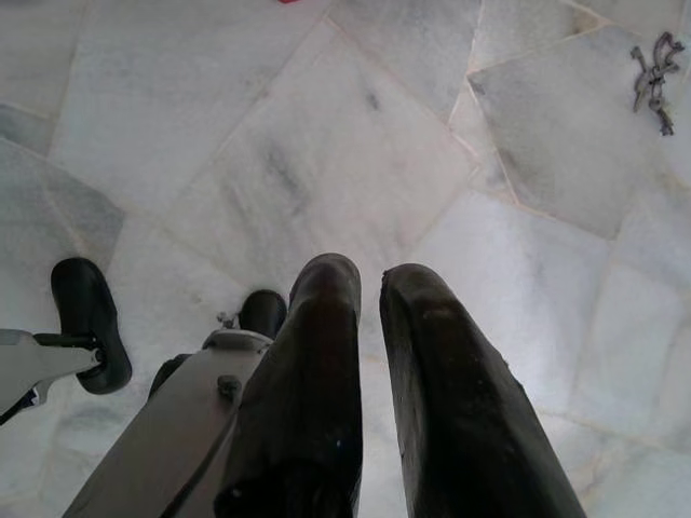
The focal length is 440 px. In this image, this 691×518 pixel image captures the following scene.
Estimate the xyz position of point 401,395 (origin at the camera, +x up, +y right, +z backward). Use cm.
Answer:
(-2.3, 1.0, -7.2)

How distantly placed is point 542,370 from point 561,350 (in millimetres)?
47

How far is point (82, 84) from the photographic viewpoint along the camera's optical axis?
1.991 feet

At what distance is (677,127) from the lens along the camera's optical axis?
70.2 cm

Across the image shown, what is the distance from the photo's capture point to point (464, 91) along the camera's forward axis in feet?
2.16

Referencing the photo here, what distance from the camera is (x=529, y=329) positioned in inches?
27.78

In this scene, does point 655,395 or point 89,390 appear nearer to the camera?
point 89,390

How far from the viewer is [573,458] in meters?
0.73

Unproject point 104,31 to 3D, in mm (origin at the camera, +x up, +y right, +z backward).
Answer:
(310, -331, -605)

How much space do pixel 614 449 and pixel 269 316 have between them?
631mm

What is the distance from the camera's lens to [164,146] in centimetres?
62.0

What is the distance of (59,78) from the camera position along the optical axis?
60.4 cm

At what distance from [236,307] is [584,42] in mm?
674

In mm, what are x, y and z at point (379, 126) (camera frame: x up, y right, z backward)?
(190, 55, -647)

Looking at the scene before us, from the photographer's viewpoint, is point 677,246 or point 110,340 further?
point 677,246

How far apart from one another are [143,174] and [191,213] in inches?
3.40

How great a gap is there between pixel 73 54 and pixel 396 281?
2.301 ft

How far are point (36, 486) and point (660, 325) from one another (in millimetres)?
1015

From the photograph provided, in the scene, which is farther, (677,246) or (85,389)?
(677,246)

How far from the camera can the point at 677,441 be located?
740mm

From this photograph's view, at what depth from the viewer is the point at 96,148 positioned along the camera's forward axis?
0.61 m
